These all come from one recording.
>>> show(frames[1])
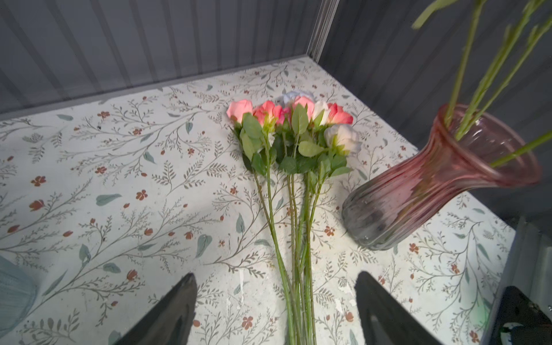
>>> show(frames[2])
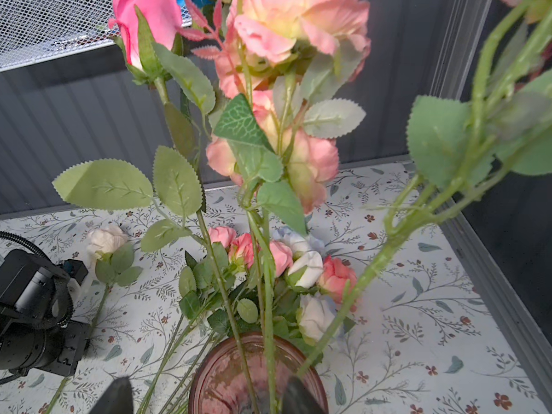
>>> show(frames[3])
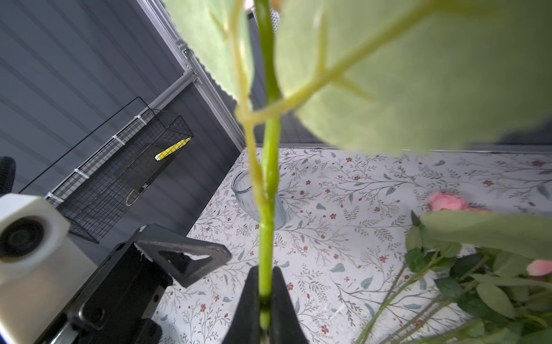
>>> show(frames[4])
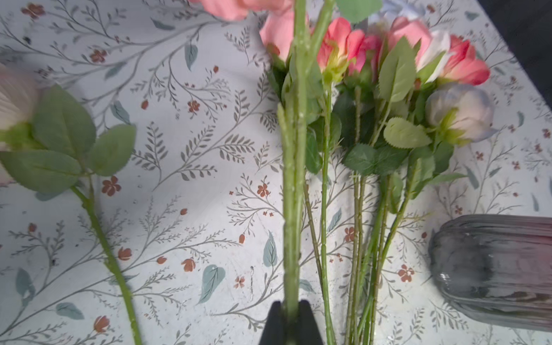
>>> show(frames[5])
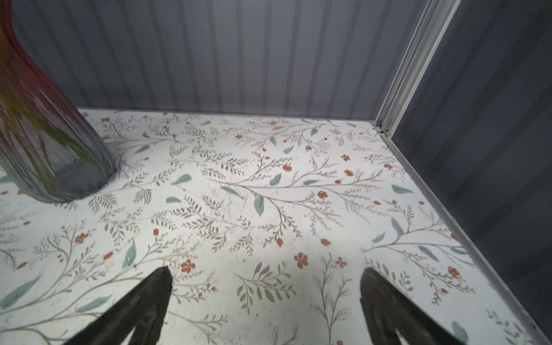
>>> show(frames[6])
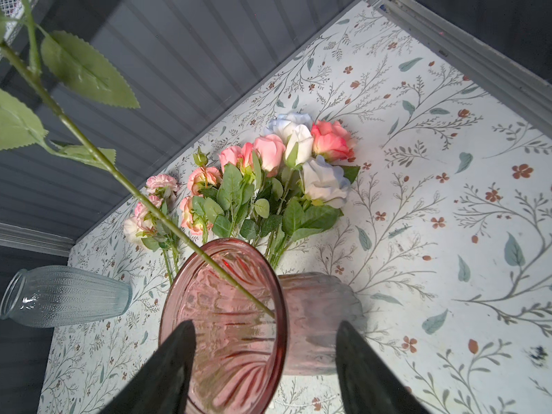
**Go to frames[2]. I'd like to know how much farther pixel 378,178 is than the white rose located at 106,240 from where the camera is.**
About 121mm further away.

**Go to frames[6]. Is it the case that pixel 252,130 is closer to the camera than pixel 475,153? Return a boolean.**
false

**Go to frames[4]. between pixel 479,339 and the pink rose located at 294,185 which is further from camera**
Pixel 479,339 is further away.

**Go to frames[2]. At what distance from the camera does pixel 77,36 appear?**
Its depth is about 417mm.

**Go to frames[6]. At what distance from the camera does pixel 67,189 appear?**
It's roughly 659mm from the lens.

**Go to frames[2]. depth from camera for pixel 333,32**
Depth: 158mm.

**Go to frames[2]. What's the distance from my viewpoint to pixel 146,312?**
About 505mm from the camera.

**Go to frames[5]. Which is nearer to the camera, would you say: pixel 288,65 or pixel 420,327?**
Pixel 420,327, it seems.

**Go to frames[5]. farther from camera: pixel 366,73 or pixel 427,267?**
Pixel 366,73 is more distant.

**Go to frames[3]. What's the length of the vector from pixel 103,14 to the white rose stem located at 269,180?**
I'd say 788mm.

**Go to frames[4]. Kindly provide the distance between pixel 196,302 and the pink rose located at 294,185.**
About 191mm apart.

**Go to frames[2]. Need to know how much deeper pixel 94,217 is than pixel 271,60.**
Pixel 94,217 is 529mm farther back.

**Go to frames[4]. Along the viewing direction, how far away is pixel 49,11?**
Around 267mm.

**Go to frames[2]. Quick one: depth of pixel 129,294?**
Around 529mm.

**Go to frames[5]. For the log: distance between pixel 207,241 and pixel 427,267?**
roughly 261mm

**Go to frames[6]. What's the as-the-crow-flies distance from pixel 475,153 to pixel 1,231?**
Close to 1176mm.

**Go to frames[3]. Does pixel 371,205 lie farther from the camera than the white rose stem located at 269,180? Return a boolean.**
true

